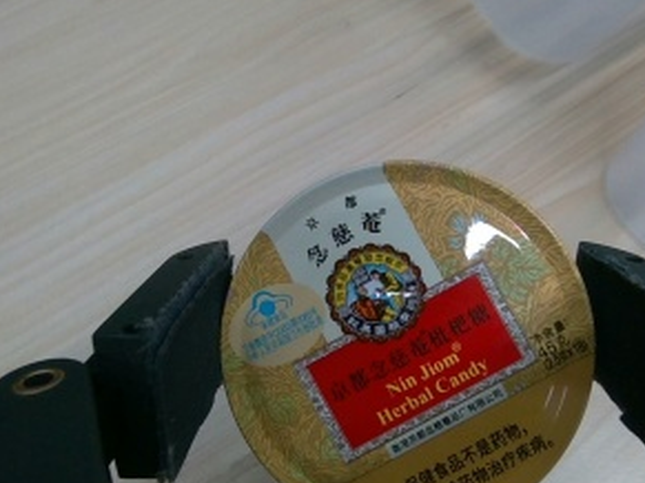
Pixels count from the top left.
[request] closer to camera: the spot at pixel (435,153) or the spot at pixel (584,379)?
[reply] the spot at pixel (584,379)
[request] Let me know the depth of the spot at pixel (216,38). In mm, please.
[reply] 242 mm
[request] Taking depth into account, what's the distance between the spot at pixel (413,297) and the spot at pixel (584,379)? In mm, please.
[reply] 32 mm
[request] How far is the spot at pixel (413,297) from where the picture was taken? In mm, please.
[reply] 80 mm
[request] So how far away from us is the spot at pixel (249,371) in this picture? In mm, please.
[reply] 82 mm
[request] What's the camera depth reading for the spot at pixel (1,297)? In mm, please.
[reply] 189 mm
